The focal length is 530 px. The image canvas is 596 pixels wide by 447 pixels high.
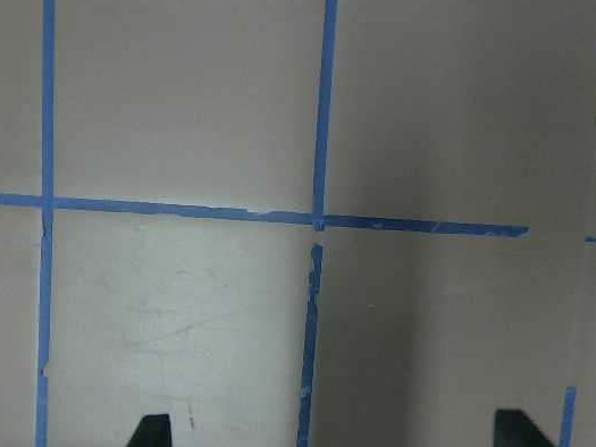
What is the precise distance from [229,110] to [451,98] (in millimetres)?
193

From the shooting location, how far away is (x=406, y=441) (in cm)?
48.5

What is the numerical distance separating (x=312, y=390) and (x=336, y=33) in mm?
318

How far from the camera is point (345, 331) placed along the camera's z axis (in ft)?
1.56

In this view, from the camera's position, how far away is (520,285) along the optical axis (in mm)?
475

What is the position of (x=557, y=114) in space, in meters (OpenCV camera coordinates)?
(0.226, -0.095, 0.464)

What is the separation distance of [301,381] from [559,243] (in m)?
0.26

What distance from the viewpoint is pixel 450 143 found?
465mm

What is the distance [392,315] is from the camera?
476 mm

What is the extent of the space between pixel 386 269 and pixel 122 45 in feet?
0.99

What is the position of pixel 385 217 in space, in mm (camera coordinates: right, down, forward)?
(77, -5, 469)

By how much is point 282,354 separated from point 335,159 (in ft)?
0.60

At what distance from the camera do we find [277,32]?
45.5 cm

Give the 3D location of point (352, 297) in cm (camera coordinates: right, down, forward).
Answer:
(4.9, 6.7, 47.4)

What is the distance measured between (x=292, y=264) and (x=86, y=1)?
0.29 meters

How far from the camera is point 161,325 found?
47.4 cm

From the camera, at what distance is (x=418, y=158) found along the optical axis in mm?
465

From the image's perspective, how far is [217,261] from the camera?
470 millimetres
